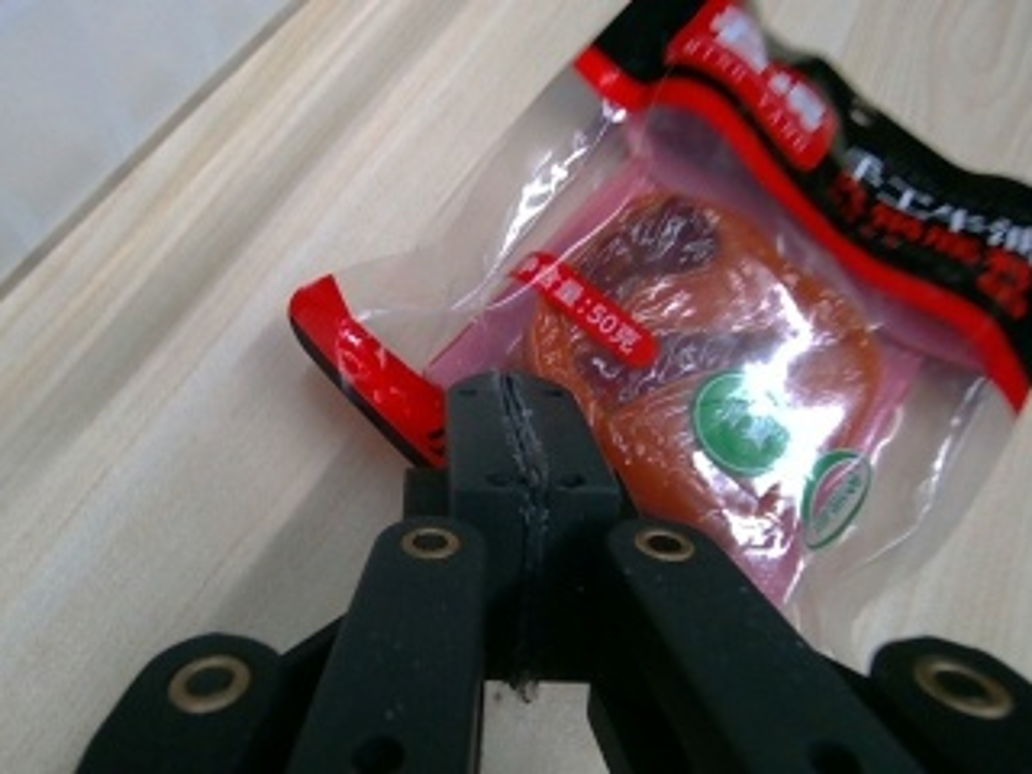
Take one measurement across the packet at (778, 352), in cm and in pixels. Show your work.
Physical span ≈ 12.1 cm
Edge pixels: (478, 171), (984, 476)
Span in pixels = √((984 - 478)² + (476 - 171)²) = 591 px
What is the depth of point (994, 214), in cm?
13.6
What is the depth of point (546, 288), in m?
0.11
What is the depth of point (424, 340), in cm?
12.3
